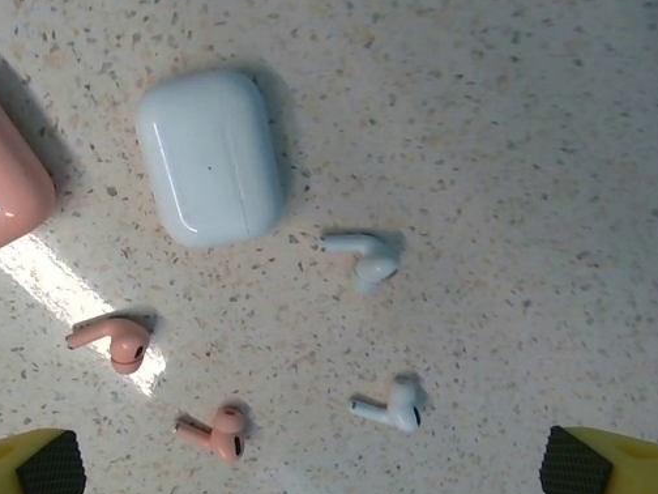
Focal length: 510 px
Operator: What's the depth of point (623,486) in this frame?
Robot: About 7.2 centimeters
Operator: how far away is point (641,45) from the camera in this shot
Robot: About 20.6 centimeters
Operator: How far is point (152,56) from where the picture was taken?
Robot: About 17.6 centimeters
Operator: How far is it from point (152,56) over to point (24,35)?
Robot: About 4.2 centimeters
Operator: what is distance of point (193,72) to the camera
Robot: About 18.0 centimeters
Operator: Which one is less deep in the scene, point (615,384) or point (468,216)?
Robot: Point (468,216)
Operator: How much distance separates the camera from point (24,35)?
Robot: About 16.7 centimeters
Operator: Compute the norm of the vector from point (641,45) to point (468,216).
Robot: About 9.3 centimeters
